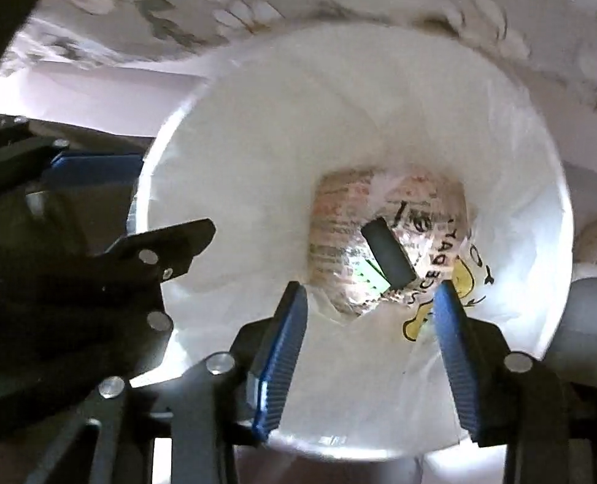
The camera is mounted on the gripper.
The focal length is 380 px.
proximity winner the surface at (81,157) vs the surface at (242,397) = The surface at (242,397).
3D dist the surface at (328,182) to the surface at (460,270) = 18cm.
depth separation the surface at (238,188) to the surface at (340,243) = 14cm.
